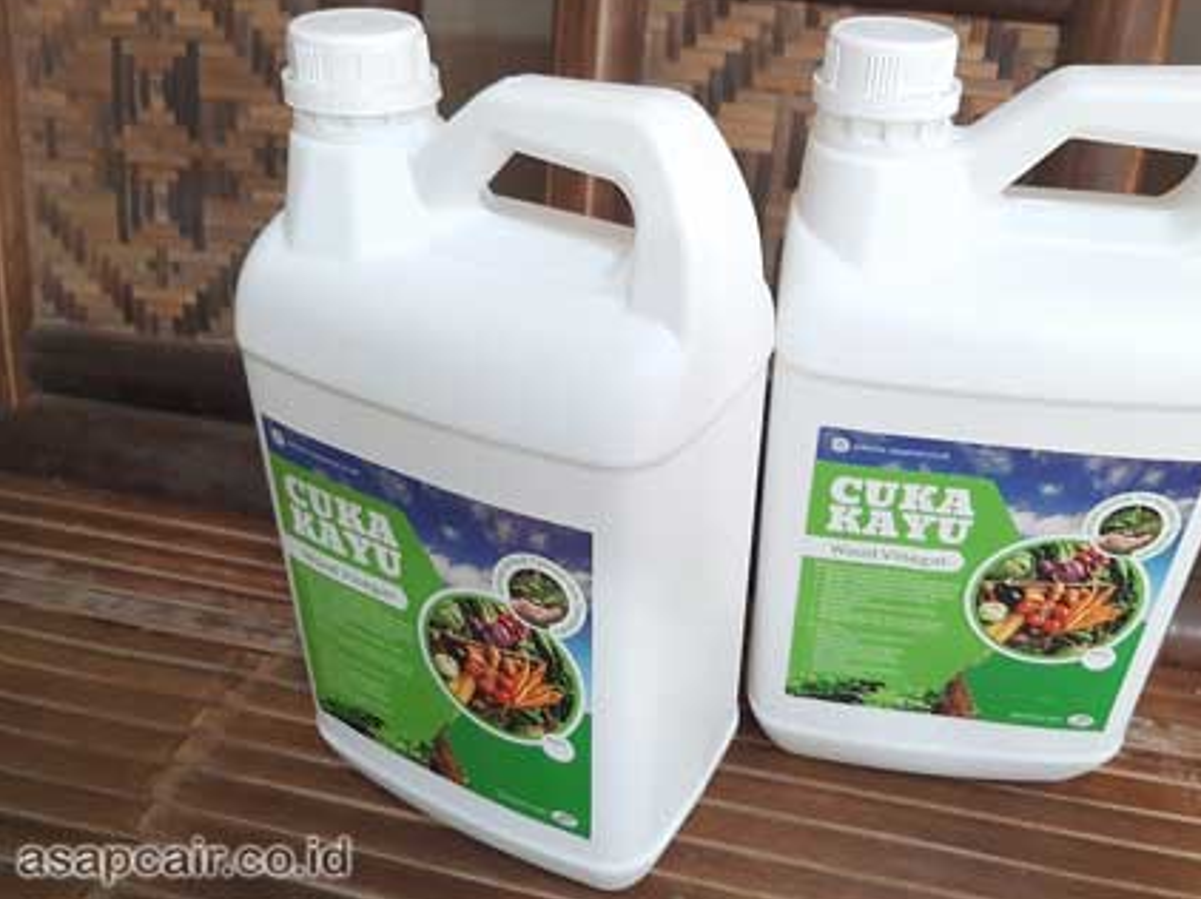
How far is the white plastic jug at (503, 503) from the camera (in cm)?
41.6
